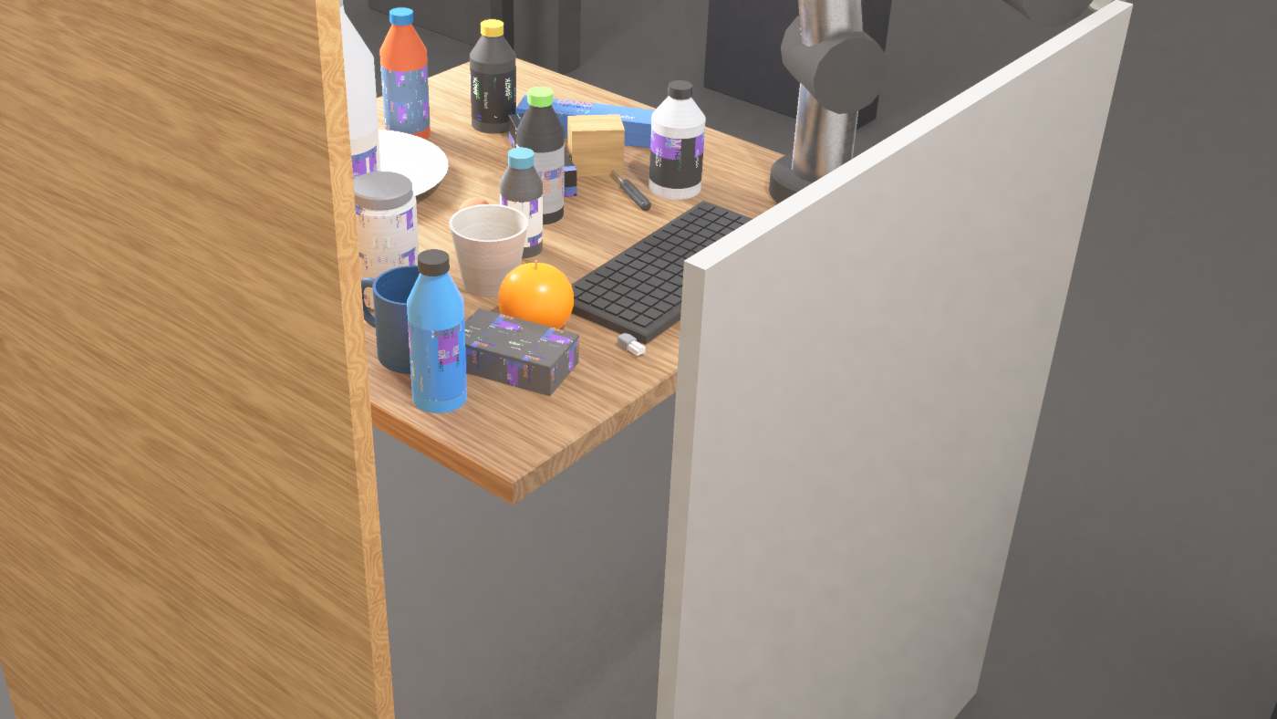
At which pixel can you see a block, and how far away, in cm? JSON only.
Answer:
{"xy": [596, 144], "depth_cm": 190.9}

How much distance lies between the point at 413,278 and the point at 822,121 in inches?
22.31

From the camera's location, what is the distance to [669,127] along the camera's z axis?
72.22 inches

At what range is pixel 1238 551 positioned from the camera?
251.0 centimetres

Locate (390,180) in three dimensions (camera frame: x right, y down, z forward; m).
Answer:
(-0.266, -0.193, 1.592)

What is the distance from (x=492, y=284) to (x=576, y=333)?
120 millimetres

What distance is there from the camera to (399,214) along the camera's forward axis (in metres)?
1.573

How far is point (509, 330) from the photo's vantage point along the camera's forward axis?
1545mm

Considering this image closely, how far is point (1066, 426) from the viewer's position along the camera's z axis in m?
2.797

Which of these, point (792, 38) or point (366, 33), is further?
point (366, 33)

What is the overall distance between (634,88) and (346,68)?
98.92 inches

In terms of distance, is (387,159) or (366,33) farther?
(366,33)

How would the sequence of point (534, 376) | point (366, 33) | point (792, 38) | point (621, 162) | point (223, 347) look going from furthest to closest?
point (366, 33) → point (621, 162) → point (792, 38) → point (534, 376) → point (223, 347)

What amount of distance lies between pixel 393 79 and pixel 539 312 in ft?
1.783

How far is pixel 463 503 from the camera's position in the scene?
8.342 ft

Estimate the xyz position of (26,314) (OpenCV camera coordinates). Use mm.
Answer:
(-604, -45, 1463)

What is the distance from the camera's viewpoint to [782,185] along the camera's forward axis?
6.110ft

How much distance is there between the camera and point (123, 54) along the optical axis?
1.150m
